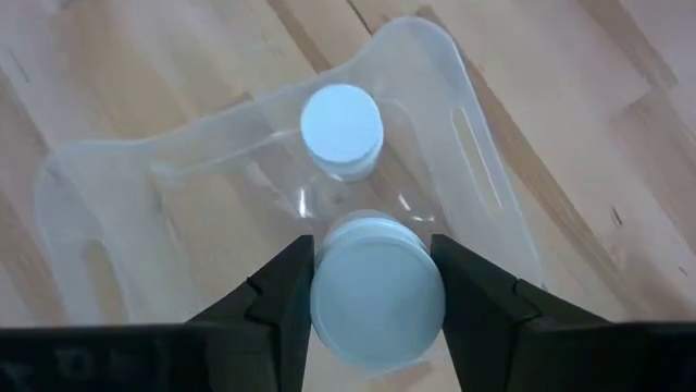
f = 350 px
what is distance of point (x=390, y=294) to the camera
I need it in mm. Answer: 84 mm
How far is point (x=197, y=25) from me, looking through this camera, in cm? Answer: 23.3 cm
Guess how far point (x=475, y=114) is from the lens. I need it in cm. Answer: 23.0 cm
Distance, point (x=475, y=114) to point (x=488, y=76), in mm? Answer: 26 mm
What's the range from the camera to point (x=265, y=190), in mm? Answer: 232 mm
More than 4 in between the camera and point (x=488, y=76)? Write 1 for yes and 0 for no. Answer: 1
